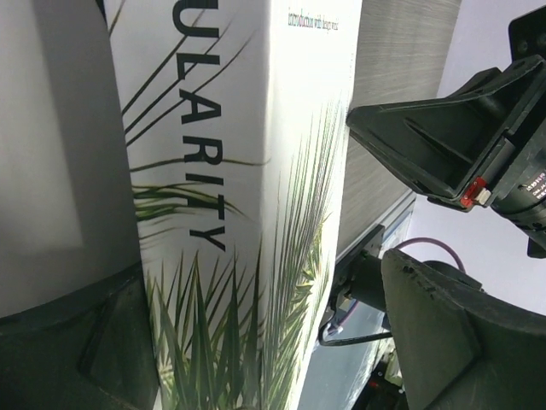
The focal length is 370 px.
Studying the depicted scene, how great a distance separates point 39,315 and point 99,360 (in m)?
0.016

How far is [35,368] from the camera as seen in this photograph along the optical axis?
62 mm

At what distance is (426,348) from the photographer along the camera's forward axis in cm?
9.6

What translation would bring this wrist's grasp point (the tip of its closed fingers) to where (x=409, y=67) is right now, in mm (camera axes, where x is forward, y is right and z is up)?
(295, 164, 187)

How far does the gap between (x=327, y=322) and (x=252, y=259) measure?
40.3 centimetres

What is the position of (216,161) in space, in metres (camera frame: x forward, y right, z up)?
(0.081, -0.012, 0.010)

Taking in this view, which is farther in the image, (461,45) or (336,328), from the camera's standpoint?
(461,45)

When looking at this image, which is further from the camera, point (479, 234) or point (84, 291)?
point (479, 234)

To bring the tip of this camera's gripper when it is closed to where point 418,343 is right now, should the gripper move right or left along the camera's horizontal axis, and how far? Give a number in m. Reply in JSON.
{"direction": "right", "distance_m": 0.038}

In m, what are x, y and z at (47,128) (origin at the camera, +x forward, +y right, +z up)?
(0.096, -0.057, 0.019)

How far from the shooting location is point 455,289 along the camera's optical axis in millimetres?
94

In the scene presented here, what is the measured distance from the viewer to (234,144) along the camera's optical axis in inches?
3.16

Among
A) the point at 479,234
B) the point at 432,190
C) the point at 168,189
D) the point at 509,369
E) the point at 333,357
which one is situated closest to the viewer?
the point at 509,369

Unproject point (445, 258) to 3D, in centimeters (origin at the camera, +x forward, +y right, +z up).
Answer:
(72.8, 34.9, -10.8)

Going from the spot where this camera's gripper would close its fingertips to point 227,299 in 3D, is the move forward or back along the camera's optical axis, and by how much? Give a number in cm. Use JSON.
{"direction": "back", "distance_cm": 5.4}

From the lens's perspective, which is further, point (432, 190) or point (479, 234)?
point (479, 234)

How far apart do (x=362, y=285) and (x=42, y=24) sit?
0.438m

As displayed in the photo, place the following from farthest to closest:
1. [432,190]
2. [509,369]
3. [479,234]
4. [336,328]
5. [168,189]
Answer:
[479,234] > [336,328] > [432,190] > [168,189] > [509,369]

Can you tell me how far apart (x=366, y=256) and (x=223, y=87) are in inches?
17.23

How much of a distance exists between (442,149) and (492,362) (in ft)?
0.603

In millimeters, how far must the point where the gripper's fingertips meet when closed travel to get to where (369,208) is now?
368

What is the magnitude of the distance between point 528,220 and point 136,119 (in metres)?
0.268

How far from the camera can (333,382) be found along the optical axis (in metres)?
0.635

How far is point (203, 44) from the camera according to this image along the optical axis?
71mm

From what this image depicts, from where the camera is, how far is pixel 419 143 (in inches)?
8.94

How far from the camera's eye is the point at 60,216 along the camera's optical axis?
106 mm

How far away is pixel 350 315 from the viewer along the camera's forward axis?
1.786 ft
